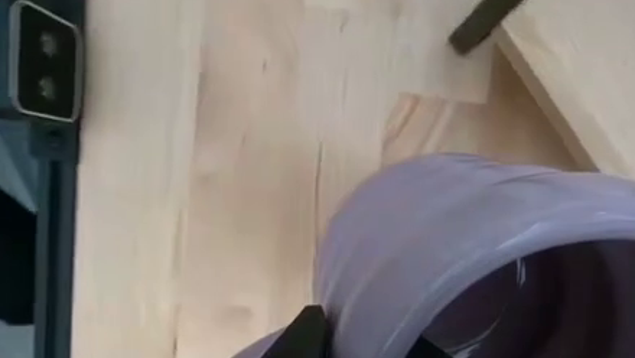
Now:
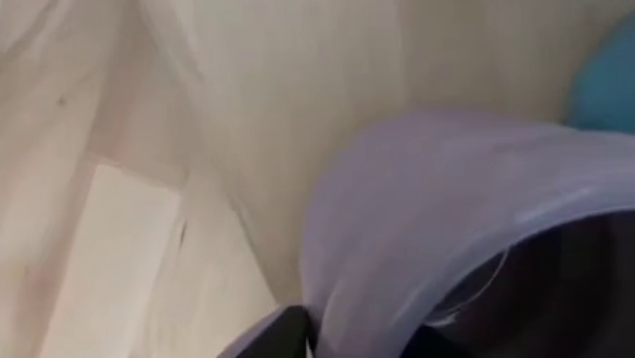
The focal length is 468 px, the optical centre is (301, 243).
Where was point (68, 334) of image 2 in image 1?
out of view
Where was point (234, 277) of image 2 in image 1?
hidden
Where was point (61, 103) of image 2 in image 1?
hidden
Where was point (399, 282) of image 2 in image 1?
moved
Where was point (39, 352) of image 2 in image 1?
out of view
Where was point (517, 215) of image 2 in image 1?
moved
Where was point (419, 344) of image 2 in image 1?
on the gripper
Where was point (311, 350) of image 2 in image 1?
on the gripper
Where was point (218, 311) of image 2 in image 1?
out of view
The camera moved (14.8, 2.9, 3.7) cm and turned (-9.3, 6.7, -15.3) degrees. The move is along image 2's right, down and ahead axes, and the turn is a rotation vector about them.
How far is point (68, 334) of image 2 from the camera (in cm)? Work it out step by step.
Same point in image 1: out of view, so can't triangulate
Depth: about 23.8 cm
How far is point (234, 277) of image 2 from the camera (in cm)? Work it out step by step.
Same point in image 1: hidden, so can't triangulate
Depth: about 23.1 cm
